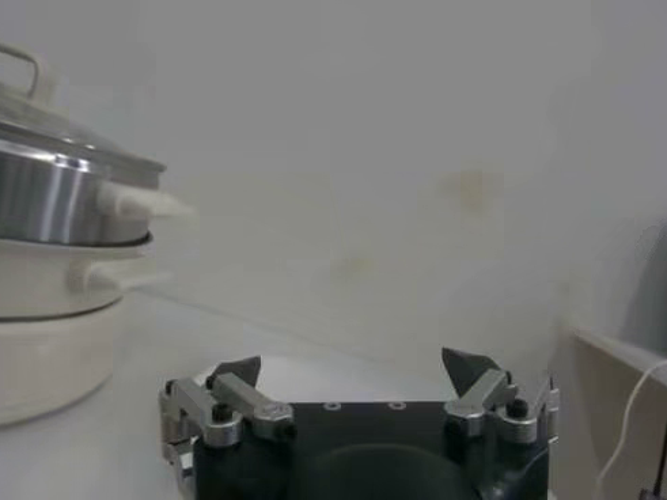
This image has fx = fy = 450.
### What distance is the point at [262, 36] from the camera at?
71.8 centimetres

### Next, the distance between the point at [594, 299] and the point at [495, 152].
30.0 centimetres

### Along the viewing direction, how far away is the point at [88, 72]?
73.7 centimetres

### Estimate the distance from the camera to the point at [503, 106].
71.0 centimetres

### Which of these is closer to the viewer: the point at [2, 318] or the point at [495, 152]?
the point at [2, 318]

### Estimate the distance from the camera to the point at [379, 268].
73.7 centimetres

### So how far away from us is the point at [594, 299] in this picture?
74.6 centimetres

